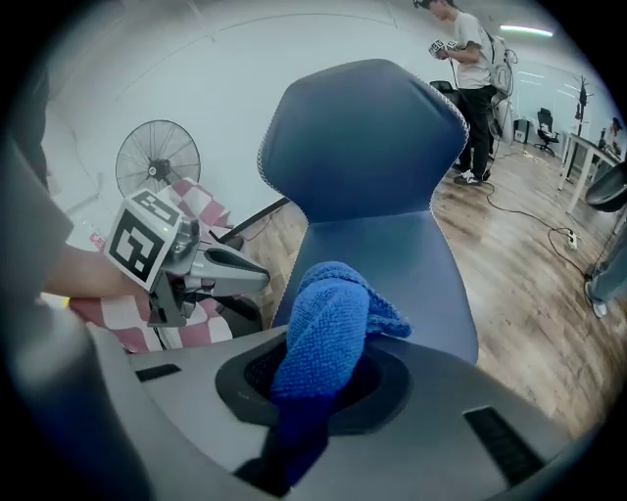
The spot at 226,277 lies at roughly 16 centimetres from the camera.
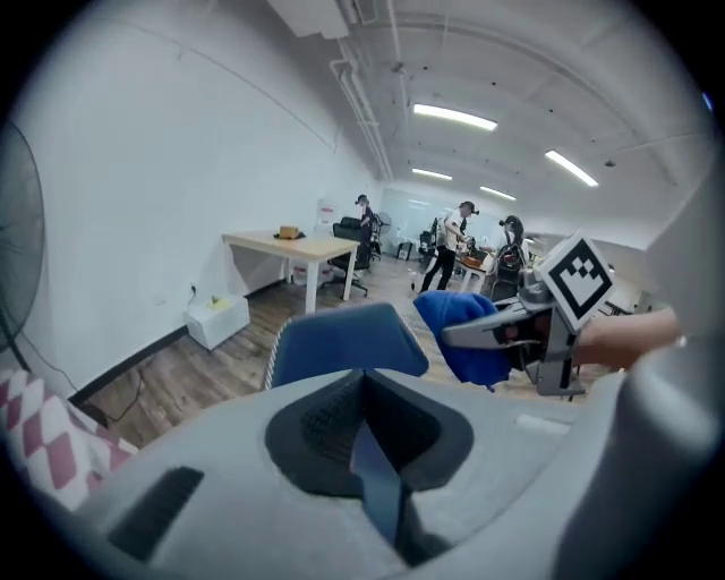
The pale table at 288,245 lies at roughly 119 centimetres from the camera.
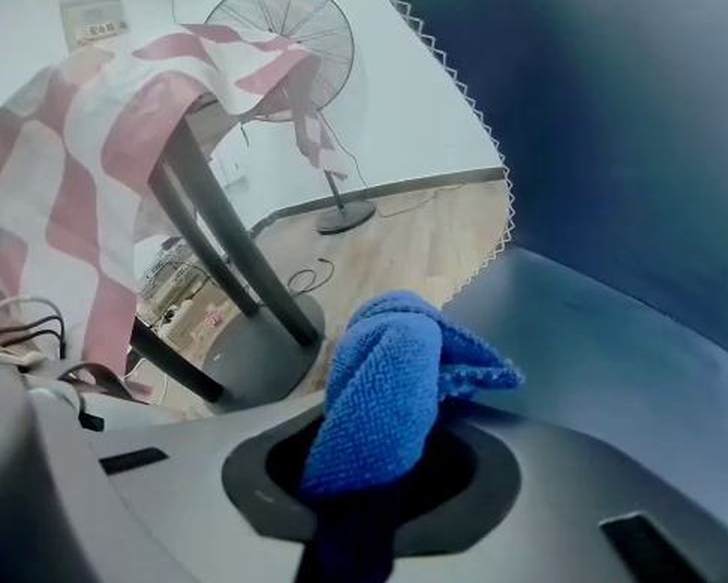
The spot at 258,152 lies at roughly 152 centimetres from the camera.
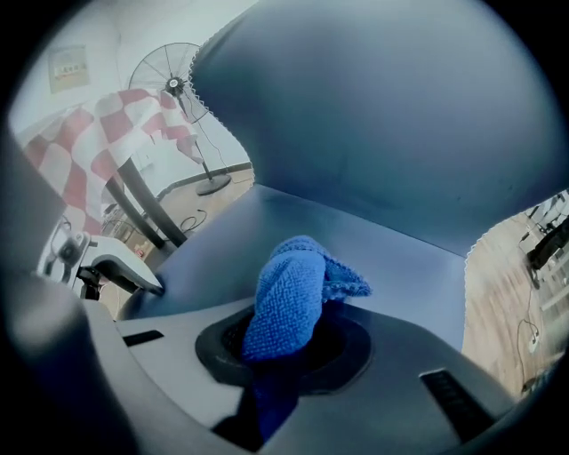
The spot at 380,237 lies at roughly 15 centimetres from the camera.
